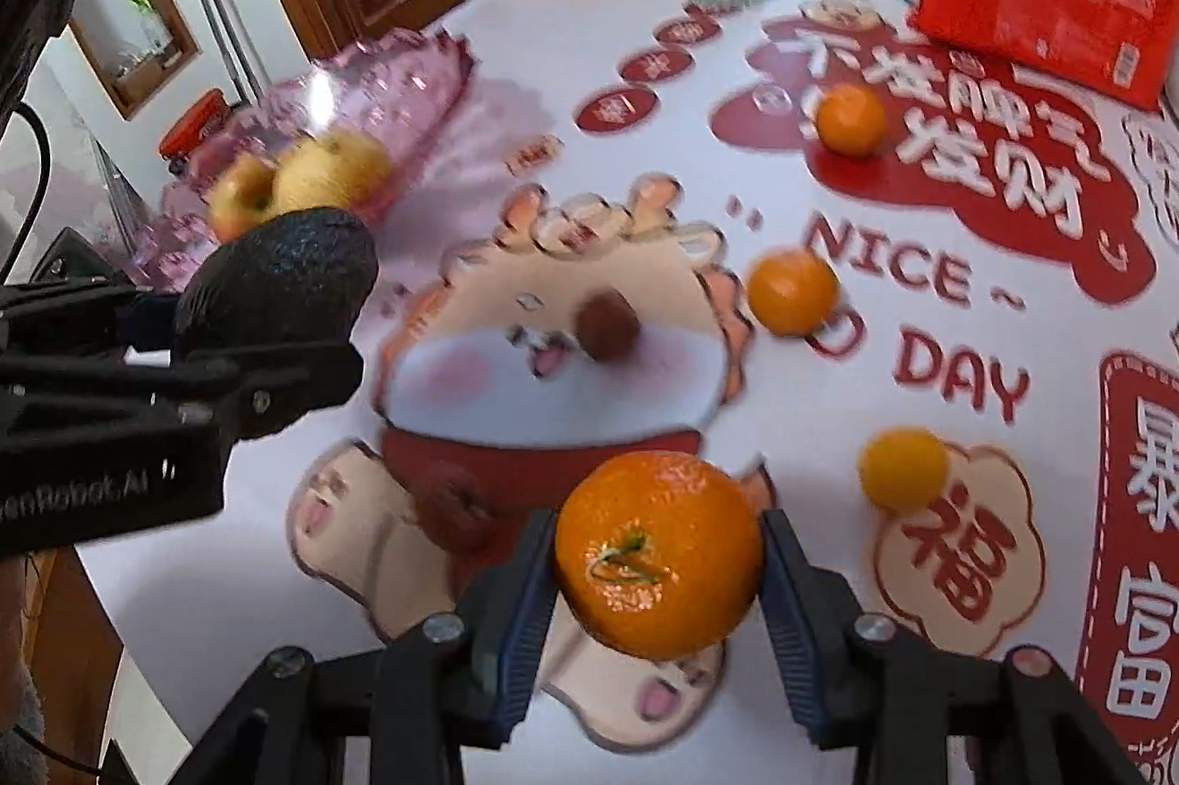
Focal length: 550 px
To reach the small round orange tangerine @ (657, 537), the apple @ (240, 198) would have to move horizontally in the image, toward the right.
Compared with the small round orange tangerine, the apple is, in distance from the camera, farther.
The vertical direction in the picture that takes the apple to the small round orange tangerine is down.
